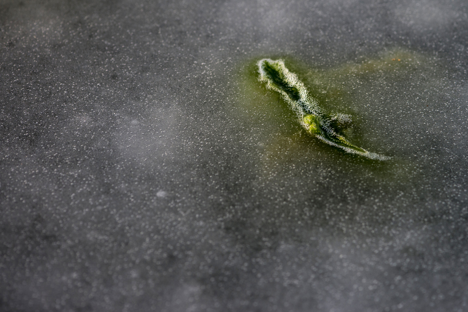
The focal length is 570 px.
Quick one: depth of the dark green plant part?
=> 0.250 metres.
